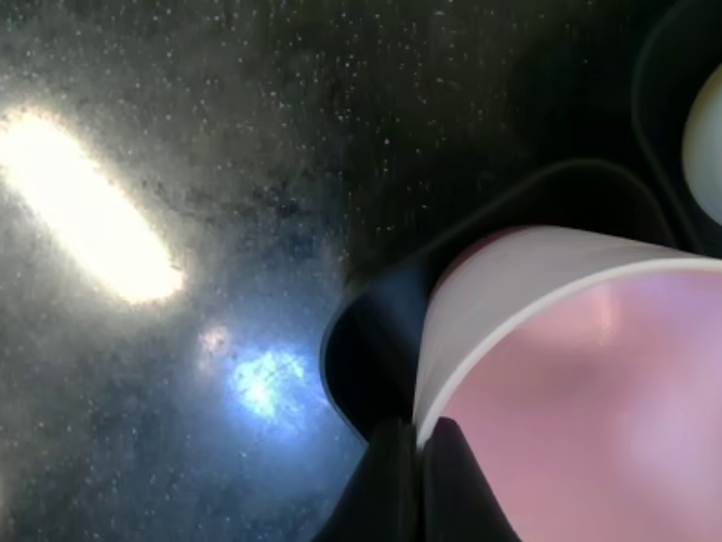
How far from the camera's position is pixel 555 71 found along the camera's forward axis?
0.558ft

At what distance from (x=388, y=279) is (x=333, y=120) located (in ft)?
0.161

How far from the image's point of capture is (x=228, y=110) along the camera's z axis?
0.165 metres

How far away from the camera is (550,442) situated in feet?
0.487

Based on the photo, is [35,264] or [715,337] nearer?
[715,337]

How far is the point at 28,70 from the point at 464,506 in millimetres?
155

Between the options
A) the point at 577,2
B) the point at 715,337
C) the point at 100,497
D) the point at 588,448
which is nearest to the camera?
the point at 715,337

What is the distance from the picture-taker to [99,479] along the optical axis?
0.188 m

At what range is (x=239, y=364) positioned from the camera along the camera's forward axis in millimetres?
183

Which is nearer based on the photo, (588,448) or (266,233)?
(588,448)

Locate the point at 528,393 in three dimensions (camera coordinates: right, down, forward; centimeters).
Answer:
(4.6, 3.4, 16.0)

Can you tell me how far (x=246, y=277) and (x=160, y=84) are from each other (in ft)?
0.190

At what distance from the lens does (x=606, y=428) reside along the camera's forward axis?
0.483ft

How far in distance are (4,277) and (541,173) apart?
0.519ft

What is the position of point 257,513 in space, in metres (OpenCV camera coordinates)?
(-0.034, 0.081, 0.196)

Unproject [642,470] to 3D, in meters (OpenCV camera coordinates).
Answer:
(0.066, 0.047, 0.134)

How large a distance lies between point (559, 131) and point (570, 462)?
9.5 centimetres

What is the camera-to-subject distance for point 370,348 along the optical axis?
0.184 metres

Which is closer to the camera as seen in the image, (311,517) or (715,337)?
(715,337)

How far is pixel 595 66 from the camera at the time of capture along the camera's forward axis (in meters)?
0.171

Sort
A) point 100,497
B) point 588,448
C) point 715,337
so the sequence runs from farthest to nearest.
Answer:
1. point 100,497
2. point 588,448
3. point 715,337

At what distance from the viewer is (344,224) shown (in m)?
0.175

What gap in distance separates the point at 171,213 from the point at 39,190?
3.6 cm
